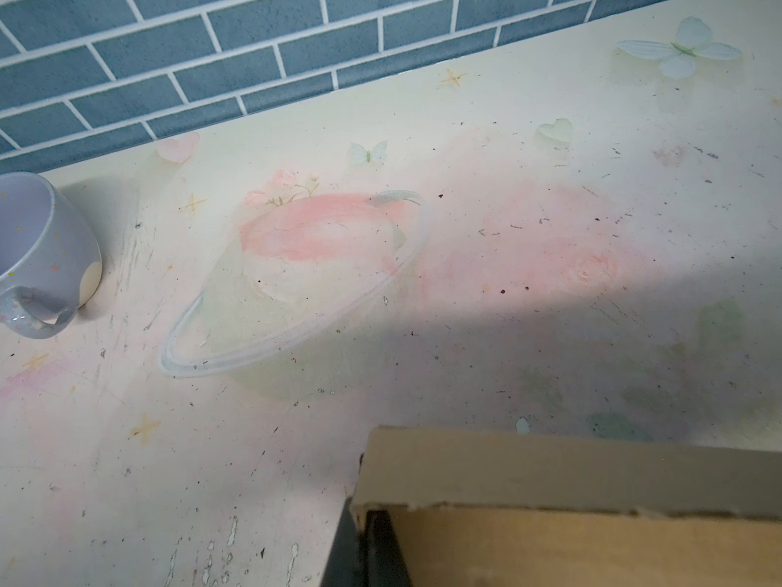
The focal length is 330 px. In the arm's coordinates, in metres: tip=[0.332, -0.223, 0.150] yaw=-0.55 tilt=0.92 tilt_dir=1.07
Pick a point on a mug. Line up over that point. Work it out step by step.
Mug: at (4, 256)
Where the gripper would land: (373, 498)
Error right in the image ≈ -0.347 m
Error up in the image ≈ 0.198 m
Image right, in the arm's axes = (cos(yaw), sin(yaw)) = (cos(-0.55), sin(-0.55)) = (0.853, -0.523)
Image up, in the arm's axes = (-sin(yaw), cos(yaw)) = (0.523, 0.853)
Move = error right · image right + error up · image up = -0.347 · (0.853, -0.523) + 0.198 · (0.523, 0.853) = (-0.192, 0.350) m
Goal = tip + move = (0.332, -0.223) + (-0.192, 0.350) = (0.140, 0.127) m
Length of the move = √((-0.192)² + 0.350²) = 0.399 m
Lined up before the move (within 0.02 m)? 0.399 ≥ 0.02, so no
